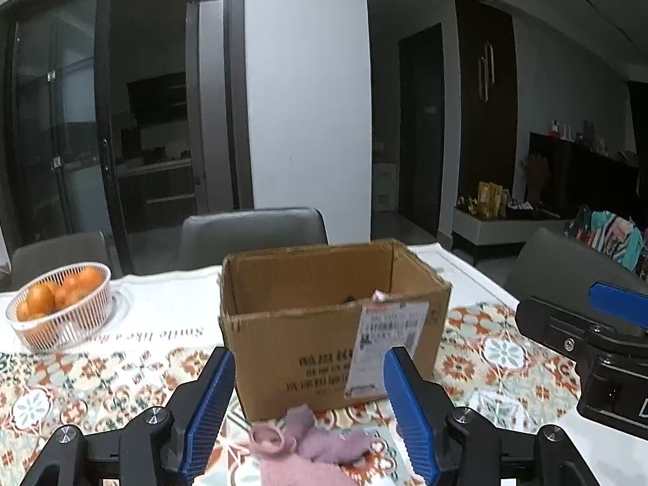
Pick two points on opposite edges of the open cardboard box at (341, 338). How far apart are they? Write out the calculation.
True size: about 20.5 cm
Edge pixels: (326, 245), (352, 405)
Apparent size = sqrt((352 - 326)^2 + (405 - 245)^2) = 162 px
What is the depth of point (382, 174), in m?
3.54
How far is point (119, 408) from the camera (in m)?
0.35
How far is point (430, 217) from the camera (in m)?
3.07
